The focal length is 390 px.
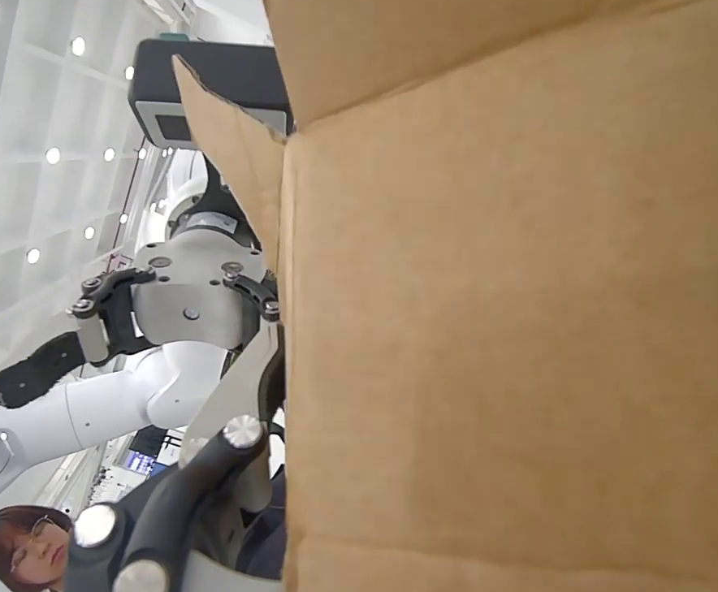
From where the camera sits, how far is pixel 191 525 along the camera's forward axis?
0.199ft

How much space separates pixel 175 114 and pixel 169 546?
0.154 meters

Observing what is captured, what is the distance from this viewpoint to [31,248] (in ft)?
15.145

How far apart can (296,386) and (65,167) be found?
20.814ft

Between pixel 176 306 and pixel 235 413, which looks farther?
pixel 176 306

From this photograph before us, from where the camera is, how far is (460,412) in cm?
6.0

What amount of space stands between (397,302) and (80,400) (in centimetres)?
54.8

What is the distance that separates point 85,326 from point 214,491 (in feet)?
0.442

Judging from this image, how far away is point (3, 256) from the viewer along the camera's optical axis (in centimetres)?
422.3

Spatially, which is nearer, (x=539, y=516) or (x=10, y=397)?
(x=539, y=516)

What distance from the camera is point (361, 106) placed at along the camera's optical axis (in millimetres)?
75

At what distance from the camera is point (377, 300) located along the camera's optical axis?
0.064 m

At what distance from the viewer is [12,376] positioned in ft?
0.435

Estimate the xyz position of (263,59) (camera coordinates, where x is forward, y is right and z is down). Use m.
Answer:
(0.152, -0.038, -0.094)

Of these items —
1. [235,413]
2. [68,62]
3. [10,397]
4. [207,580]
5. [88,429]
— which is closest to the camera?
[207,580]

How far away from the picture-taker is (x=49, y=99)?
4.118 m

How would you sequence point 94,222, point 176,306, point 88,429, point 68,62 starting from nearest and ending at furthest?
point 176,306
point 88,429
point 68,62
point 94,222

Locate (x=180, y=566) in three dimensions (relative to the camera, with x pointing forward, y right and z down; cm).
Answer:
(5.5, -2.8, 4.3)

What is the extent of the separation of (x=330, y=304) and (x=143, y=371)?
0.510 metres

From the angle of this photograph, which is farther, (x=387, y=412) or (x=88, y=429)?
(x=88, y=429)

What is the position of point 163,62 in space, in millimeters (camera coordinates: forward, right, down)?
(145, -77, -92)

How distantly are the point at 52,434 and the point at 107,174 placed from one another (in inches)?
258.21

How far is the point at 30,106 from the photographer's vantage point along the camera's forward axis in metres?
3.909
